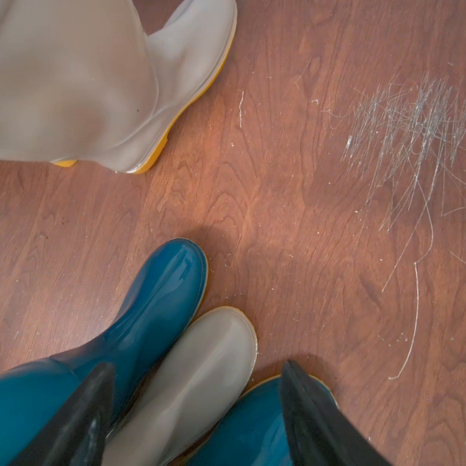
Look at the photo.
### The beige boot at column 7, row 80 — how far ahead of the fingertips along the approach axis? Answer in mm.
About 102 millimetres.

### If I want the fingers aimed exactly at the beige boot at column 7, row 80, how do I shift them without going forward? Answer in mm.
Left: 108 millimetres; up: 92 millimetres.

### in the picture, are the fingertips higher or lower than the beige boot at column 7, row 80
Lower.

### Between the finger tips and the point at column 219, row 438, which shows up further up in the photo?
The finger tips.

